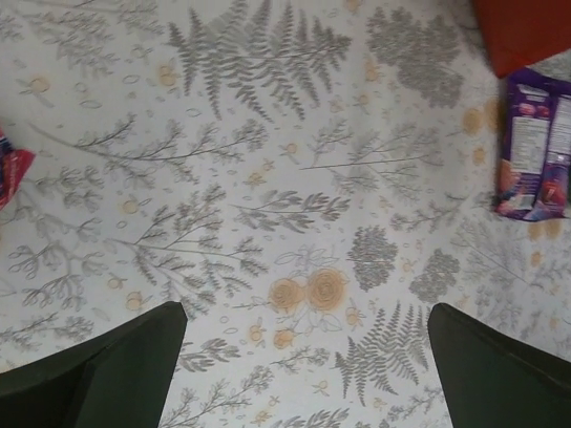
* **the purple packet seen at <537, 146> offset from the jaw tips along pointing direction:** 31.1 centimetres
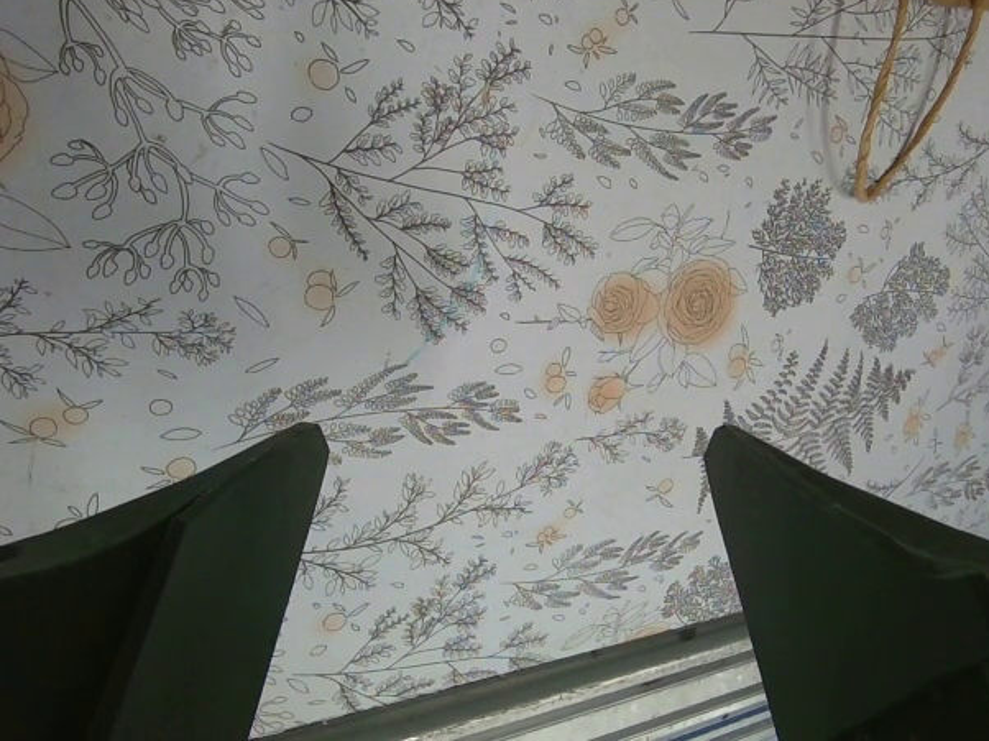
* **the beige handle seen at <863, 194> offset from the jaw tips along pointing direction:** 16.9 centimetres
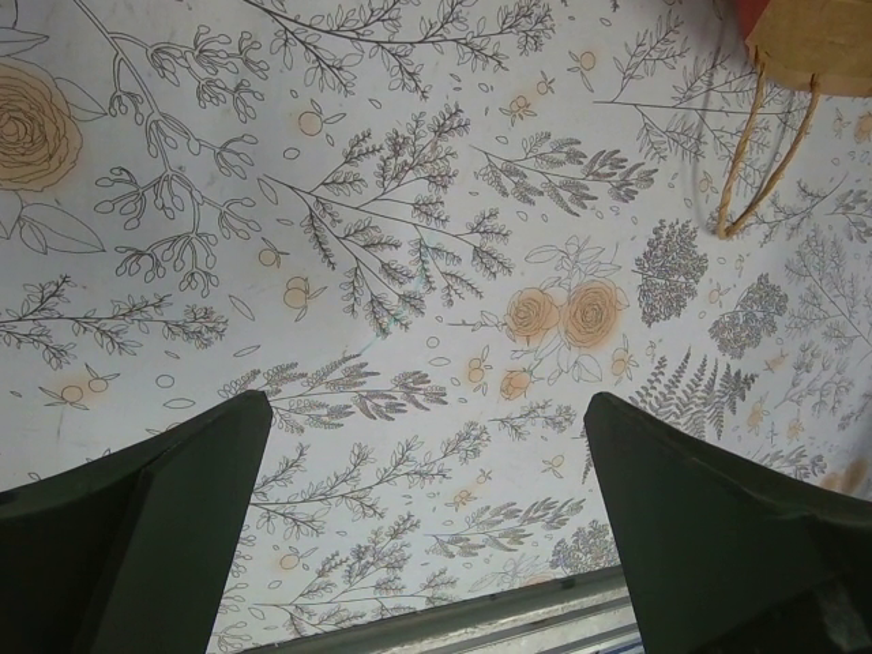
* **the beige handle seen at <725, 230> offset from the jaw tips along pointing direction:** 16.6 centimetres
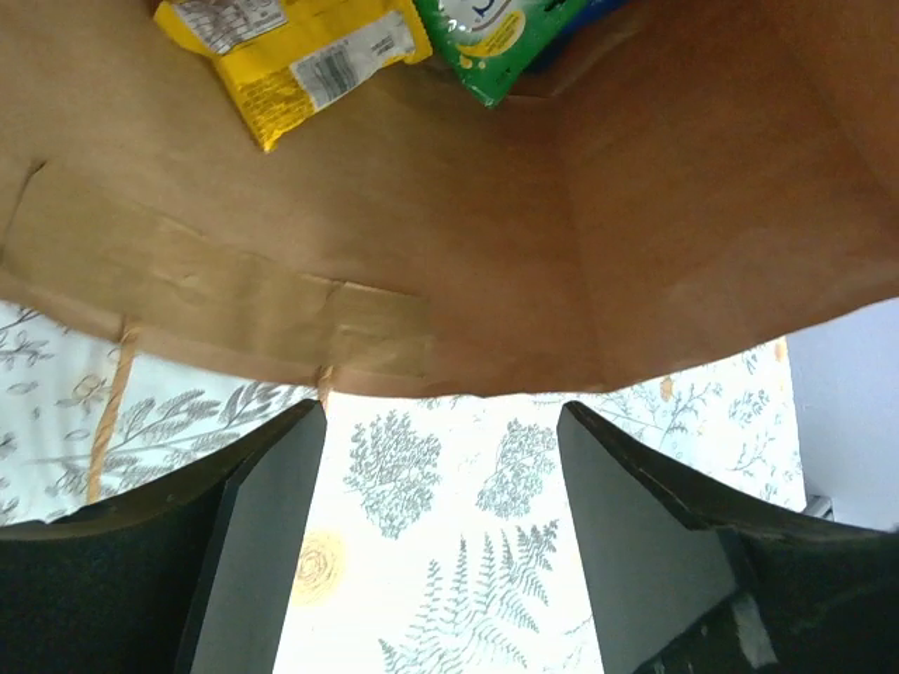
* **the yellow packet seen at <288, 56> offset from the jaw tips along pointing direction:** 15.5 centimetres
